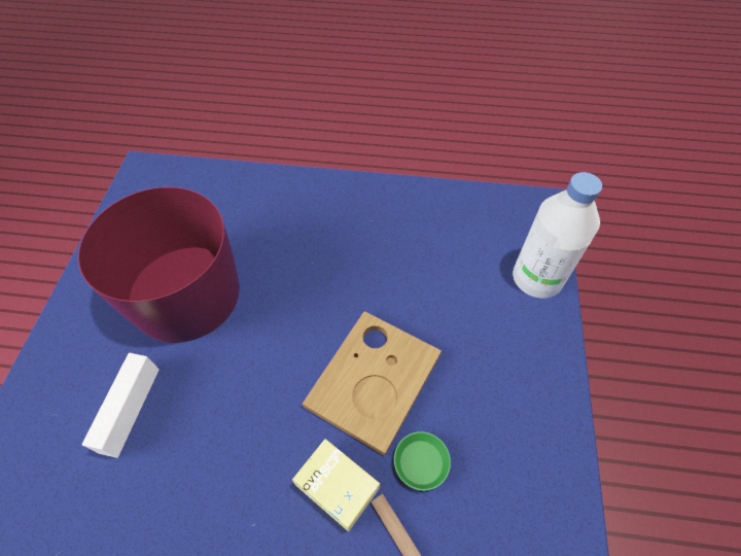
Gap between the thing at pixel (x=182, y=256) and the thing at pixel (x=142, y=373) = 3cm
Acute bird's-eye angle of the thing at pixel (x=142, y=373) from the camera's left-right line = 78 degrees
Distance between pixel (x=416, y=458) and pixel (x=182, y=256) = 38cm
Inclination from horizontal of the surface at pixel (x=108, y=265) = 85 degrees
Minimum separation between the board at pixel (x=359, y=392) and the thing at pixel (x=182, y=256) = 14cm
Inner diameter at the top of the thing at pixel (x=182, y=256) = 15cm
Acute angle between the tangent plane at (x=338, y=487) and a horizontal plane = 0 degrees
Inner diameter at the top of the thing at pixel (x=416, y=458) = 5cm
